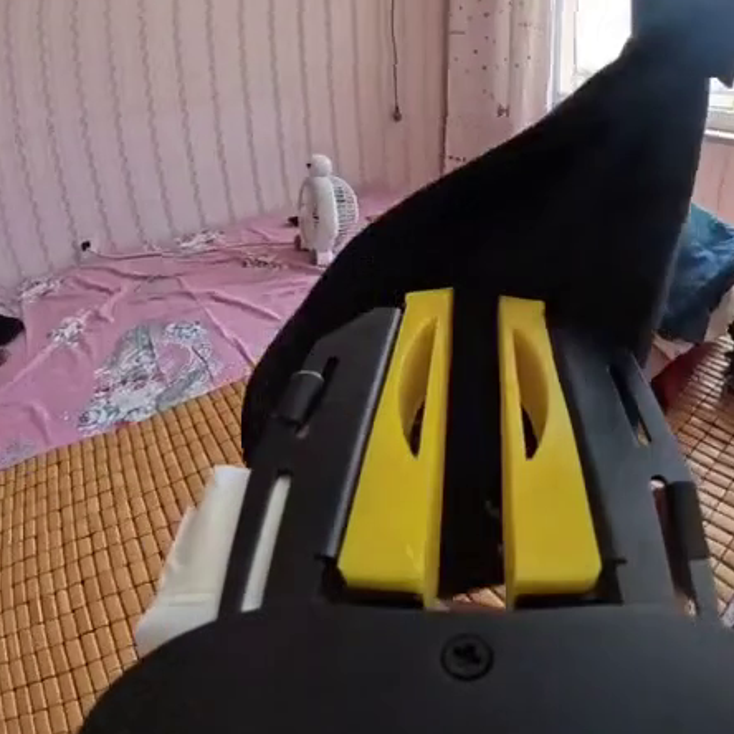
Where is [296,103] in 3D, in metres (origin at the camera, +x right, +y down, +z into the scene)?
(-0.421, -1.318, 2.168)

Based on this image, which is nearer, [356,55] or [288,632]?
[288,632]

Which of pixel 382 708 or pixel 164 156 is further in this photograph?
pixel 164 156

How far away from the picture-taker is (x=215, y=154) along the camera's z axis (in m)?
2.094

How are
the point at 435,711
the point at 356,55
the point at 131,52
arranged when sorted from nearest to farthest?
the point at 435,711 → the point at 131,52 → the point at 356,55

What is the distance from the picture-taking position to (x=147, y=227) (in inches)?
82.08

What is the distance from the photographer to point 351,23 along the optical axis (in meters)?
2.077

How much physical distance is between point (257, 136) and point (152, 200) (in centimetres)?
59.8

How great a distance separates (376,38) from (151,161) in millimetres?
1362

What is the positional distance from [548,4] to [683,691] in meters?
2.833

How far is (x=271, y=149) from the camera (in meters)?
2.217

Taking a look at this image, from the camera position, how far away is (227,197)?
87.19 inches

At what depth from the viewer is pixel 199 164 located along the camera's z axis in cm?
207.8

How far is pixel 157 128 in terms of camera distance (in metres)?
1.906

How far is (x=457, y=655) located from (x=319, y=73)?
2611 millimetres

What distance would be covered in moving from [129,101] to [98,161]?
0.969 feet

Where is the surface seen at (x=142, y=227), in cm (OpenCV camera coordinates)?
(-109.3, -61.1, 207.5)

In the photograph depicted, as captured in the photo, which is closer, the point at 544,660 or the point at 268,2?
the point at 544,660

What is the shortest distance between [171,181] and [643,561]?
7.827 feet

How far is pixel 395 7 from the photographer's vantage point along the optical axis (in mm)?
2125

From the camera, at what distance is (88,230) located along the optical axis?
1.955m

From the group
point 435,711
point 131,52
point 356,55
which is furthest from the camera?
point 356,55

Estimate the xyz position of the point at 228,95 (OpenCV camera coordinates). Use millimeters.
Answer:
(-728, -1250, 1986)
